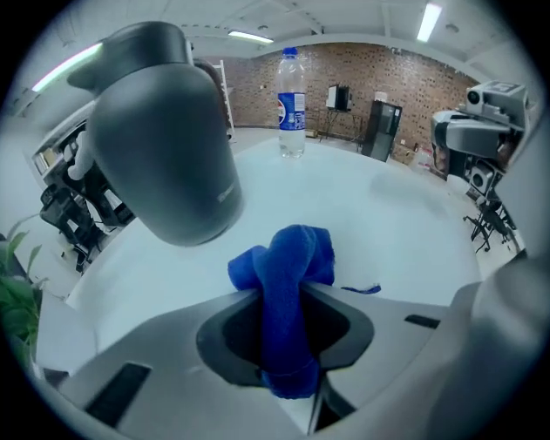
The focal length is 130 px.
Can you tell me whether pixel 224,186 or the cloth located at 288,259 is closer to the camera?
The cloth located at 288,259.
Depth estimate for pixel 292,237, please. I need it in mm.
Approx. 108 mm.
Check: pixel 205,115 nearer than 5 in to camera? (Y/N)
Y.
